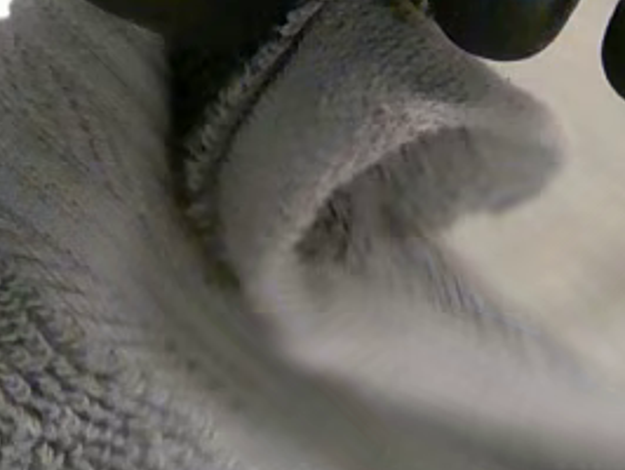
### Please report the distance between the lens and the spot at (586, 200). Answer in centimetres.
Somewhere near 62.8 centimetres.

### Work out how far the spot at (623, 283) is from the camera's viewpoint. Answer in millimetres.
It's about 609 millimetres away.

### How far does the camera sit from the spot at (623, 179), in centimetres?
Around 61.7 centimetres.

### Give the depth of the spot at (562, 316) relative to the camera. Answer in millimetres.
Estimated at 626 millimetres.

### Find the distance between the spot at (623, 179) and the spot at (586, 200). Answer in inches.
It comes to 1.2 inches.

